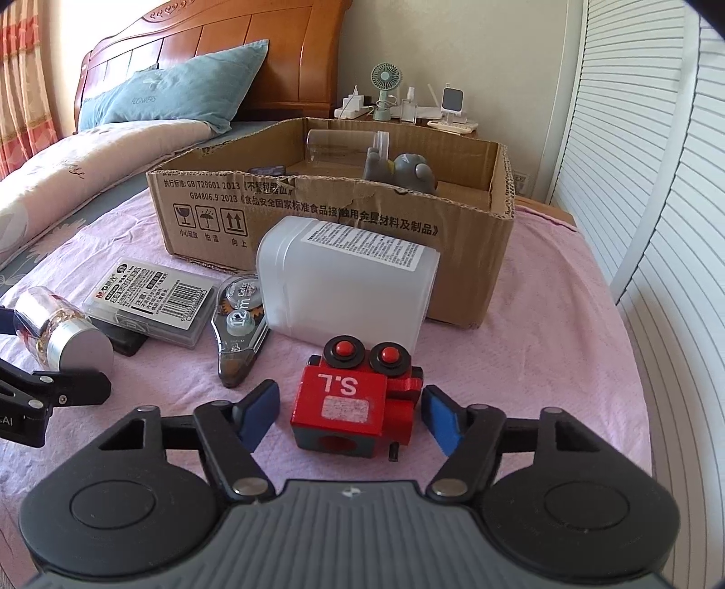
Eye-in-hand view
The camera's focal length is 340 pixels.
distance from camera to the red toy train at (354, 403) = 132 mm.
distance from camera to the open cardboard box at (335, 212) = 176 mm.
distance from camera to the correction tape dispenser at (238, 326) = 185 mm.
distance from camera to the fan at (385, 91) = 945 mm.
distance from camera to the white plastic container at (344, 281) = 150 mm.
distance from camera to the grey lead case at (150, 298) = 187 mm.
